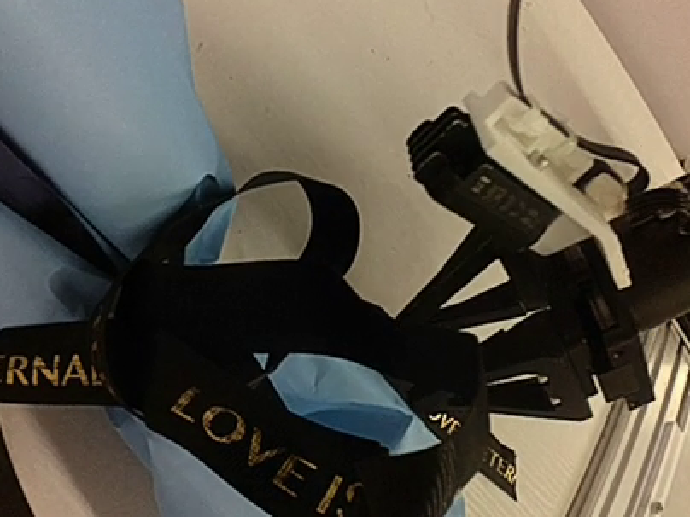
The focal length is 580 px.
Measured in 3D, the distance from the ribbon at (258, 458) to the paper at (19, 41) is 0.117 metres.
The range from the camera to the paper at (19, 41) is 0.126 metres.
Of the ribbon at (258, 458) and the spot at (166, 87), the more distant from the viewpoint is the spot at (166, 87).
Of the spot at (275, 77) and the spot at (619, 384), the shallower in depth is the spot at (619, 384).
Of the spot at (610, 512) and the spot at (93, 499), the one nearer the lens is the spot at (93, 499).
When the spot at (77, 348) and the spot at (532, 2) are compared by camera distance, the farther is the spot at (532, 2).
The segment joining the spot at (610, 512) and the spot at (166, 87) has a length of 0.392 metres.
